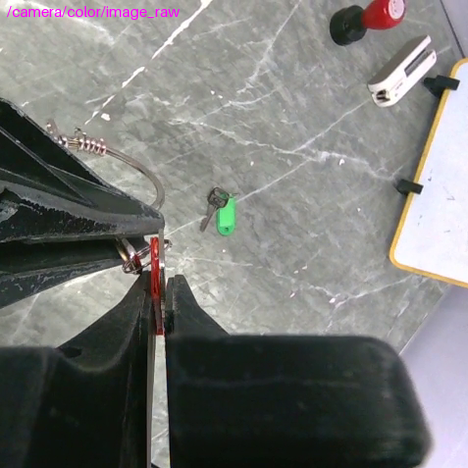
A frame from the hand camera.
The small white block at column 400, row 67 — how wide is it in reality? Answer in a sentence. Width-wise, the small white block at column 400, row 67 comes in at 4.6 cm.
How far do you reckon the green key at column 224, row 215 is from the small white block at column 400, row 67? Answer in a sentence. The Euclidean distance from the green key at column 224, row 215 to the small white block at column 400, row 67 measures 29.8 cm.
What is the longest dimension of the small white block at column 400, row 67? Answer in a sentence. The span of the small white block at column 400, row 67 along its longest direction is 9.8 cm.
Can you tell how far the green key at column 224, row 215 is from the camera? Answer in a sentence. Seen from the camera, the green key at column 224, row 215 lies at a depth of 44.8 cm.
